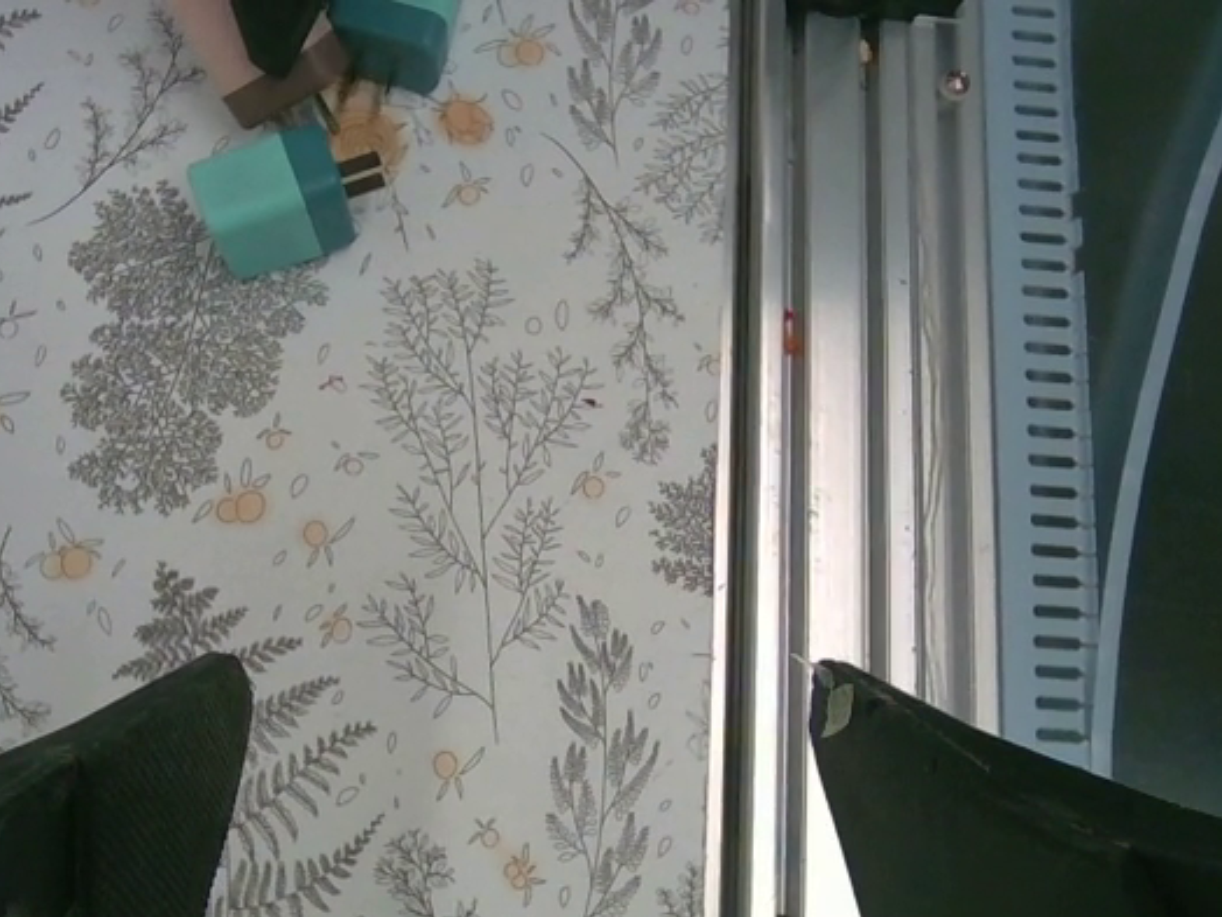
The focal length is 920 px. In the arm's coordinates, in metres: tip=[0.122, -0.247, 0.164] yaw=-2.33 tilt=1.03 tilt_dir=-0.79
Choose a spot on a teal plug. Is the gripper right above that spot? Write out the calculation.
Teal plug: pixel (276, 197)
Where the gripper would land: (503, 694)
Error right in the picture: about -0.074 m
Error up in the picture: about 0.153 m
Picture right, in the arm's axes = (cos(yaw), sin(yaw)) = (cos(-2.33), sin(-2.33)) = (-0.688, -0.725)
Picture up, in the arm's axes = (-sin(yaw), cos(yaw)) = (0.725, -0.688)
Move = error right * picture right + error up * picture up = -0.074 * (-0.688, -0.725) + 0.153 * (0.725, -0.688) = (0.162, -0.052) m
New position = tip + move = (0.122, -0.247) + (0.162, -0.052) = (0.284, -0.299) m
Length of the move = sqrt(0.162^2 + (-0.052)^2) = 0.170 m
Lined up (within 0.02 m)? 0.170 >= 0.02, so no
